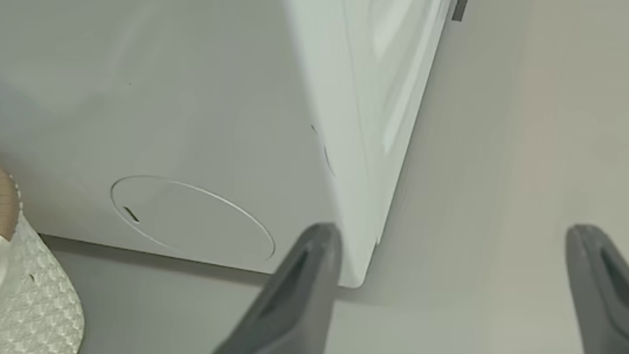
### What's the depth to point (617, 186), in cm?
Approx. 48.6 cm.

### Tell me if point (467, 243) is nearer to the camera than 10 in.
No.

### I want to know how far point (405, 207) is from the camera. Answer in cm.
Approx. 51.3 cm.

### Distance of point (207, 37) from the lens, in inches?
Approx. 10.7 in.

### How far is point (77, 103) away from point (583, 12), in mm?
Approx. 586 mm.

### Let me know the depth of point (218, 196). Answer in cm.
Approx. 37.4 cm.

